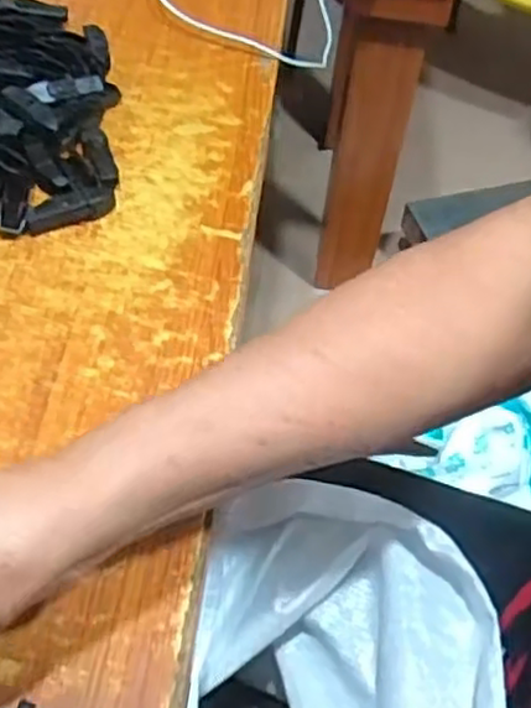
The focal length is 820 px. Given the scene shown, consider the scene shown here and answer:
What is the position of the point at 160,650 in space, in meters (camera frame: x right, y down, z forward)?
(-0.042, 0.119, 0.356)

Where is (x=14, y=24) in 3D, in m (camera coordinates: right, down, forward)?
(-0.181, -0.239, 0.573)

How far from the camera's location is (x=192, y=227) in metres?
0.499

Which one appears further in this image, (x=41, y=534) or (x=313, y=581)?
(x=313, y=581)

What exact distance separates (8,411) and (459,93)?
1.399m

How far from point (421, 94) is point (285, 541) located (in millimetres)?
1302

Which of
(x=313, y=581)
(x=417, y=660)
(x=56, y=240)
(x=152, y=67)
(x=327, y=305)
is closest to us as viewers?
(x=327, y=305)

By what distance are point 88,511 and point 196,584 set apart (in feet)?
0.324

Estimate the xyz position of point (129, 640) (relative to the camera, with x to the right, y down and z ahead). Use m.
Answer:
(-0.055, 0.116, 0.359)

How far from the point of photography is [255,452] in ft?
1.014

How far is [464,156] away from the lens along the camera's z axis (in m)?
1.599

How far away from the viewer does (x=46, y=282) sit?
0.467 m

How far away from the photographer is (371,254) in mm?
1302

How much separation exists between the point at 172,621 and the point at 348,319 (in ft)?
0.489

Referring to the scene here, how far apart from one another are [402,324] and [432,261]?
31 millimetres

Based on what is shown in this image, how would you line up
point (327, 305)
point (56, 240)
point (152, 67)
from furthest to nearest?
point (152, 67) > point (56, 240) > point (327, 305)

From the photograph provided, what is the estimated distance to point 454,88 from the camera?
160.8cm

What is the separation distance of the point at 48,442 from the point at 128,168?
0.201 m

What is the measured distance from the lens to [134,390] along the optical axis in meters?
0.428

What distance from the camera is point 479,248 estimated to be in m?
0.322

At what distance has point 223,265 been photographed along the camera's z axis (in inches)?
18.96

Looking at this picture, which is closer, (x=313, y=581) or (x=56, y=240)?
(x=313, y=581)
